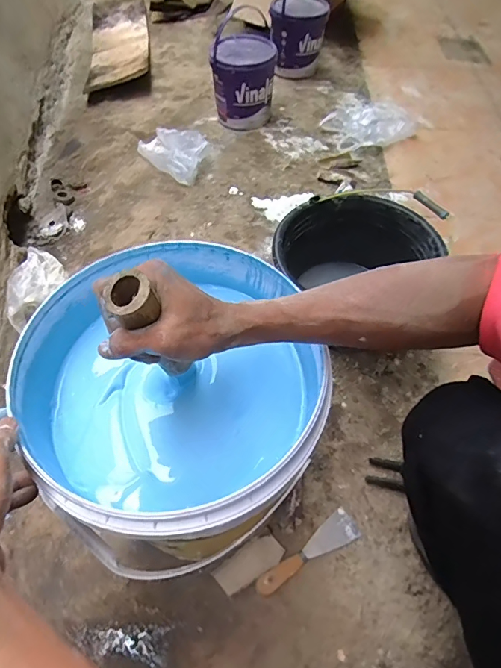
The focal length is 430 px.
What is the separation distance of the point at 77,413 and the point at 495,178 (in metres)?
1.258

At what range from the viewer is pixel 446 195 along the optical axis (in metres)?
1.098

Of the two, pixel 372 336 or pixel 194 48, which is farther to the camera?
pixel 194 48

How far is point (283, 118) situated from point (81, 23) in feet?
3.397

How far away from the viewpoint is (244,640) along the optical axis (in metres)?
0.588

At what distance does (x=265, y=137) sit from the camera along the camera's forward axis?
49.86 inches

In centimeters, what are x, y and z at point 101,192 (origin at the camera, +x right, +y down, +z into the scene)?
(-38.8, -36.8, 112.1)

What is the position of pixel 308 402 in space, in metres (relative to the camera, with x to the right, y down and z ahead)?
(0.065, 0.076, 0.482)

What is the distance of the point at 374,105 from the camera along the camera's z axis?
1341 mm

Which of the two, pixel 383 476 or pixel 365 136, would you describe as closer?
pixel 383 476

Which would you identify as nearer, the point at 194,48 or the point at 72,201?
the point at 72,201

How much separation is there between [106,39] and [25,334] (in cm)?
165.6

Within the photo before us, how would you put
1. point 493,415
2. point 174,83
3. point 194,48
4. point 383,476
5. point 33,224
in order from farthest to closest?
point 194,48
point 174,83
point 33,224
point 383,476
point 493,415

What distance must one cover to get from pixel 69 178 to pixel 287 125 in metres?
0.651

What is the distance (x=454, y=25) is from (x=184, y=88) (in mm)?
1198

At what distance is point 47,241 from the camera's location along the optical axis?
104.6 centimetres

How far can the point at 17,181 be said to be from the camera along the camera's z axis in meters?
1.030

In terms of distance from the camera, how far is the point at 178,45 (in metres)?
1.574

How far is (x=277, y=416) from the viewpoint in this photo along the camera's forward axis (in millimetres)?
476

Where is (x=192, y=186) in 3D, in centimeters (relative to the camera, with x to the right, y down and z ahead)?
(-15.3, -38.9, 112.9)

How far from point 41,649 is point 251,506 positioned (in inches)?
6.69

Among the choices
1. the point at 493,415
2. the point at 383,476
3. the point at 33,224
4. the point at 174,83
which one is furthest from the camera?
the point at 174,83

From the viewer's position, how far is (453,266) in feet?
1.113
